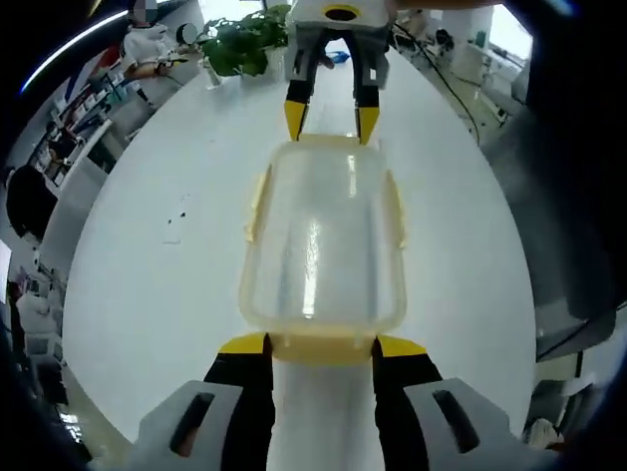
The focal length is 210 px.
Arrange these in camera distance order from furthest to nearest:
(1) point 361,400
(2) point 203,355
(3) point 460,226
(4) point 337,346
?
1. (3) point 460,226
2. (2) point 203,355
3. (1) point 361,400
4. (4) point 337,346

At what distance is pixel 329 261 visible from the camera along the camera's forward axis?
0.20m

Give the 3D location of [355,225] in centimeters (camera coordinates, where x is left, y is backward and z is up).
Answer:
(-4.3, -21.5, 1.1)

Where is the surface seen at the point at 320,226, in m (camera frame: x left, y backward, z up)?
(-0.007, -0.215, 0.010)

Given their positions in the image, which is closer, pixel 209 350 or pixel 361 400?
pixel 361 400

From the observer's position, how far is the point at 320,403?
17.8cm

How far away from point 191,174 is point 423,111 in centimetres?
53.8

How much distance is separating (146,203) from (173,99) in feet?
2.54

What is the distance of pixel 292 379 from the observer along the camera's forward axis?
194 mm

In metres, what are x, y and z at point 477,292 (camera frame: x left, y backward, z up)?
(-0.214, -0.206, -0.075)

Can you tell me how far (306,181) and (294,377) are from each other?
0.723ft

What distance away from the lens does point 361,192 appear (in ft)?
0.75

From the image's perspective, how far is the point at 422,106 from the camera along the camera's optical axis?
400 millimetres

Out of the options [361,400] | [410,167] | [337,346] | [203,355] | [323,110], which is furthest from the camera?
[323,110]

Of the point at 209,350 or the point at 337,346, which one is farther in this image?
the point at 209,350

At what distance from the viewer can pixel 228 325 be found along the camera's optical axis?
231mm

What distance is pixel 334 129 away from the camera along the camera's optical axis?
373 millimetres

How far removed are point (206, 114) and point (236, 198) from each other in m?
0.41

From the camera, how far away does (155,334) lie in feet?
0.75

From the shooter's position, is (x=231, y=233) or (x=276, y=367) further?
(x=231, y=233)

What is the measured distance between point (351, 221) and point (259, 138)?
0.960 ft

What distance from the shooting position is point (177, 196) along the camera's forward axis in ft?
1.14

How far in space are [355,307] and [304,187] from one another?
136mm
